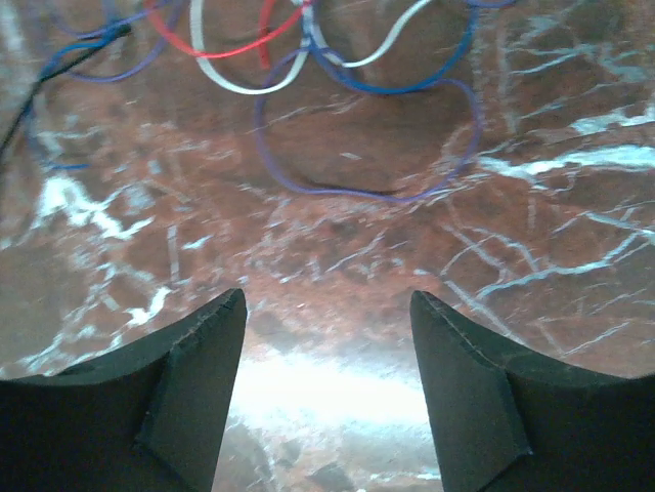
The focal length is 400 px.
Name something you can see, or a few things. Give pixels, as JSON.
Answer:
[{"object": "wires", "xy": [298, 62]}]

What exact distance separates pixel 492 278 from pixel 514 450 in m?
0.158

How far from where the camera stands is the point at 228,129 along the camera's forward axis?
0.229 m

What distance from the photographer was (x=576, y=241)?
0.654 ft

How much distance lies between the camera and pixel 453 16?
0.626 ft

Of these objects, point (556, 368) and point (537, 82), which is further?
point (537, 82)

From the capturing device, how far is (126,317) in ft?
0.903

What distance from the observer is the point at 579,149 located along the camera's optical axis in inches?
7.50

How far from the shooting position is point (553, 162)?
194 millimetres

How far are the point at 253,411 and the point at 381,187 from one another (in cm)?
17.0

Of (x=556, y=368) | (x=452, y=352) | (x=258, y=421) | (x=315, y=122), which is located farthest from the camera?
(x=258, y=421)

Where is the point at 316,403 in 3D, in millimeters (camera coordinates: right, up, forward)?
(-8, -98, 254)

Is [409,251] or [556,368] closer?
[556,368]

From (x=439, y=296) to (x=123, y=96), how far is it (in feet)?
0.723

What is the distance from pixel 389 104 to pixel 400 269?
8.8 cm

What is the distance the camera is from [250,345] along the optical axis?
257mm

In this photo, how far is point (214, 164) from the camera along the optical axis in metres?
0.236

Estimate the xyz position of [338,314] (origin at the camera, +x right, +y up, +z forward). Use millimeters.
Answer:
(5, -38, 238)
